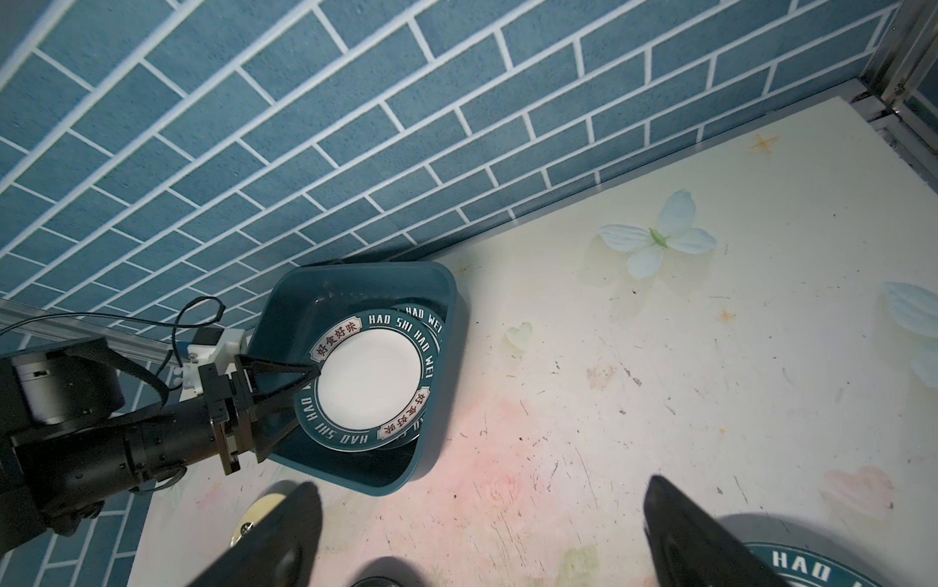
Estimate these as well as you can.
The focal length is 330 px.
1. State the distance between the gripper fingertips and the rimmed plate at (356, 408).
Around 0.350 m to the rimmed plate at (356, 408).
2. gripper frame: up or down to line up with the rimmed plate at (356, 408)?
Move down.
